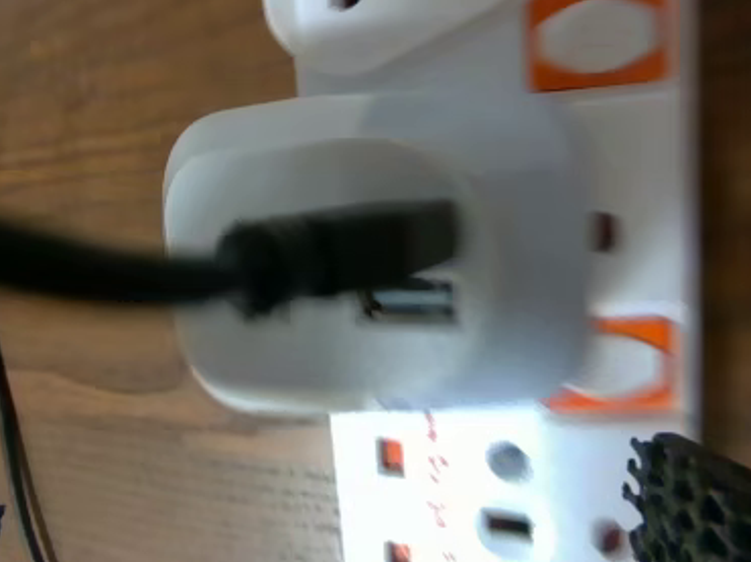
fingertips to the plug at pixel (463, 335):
right by 2.4cm, then up by 2.8cm, then forward by 0.3cm
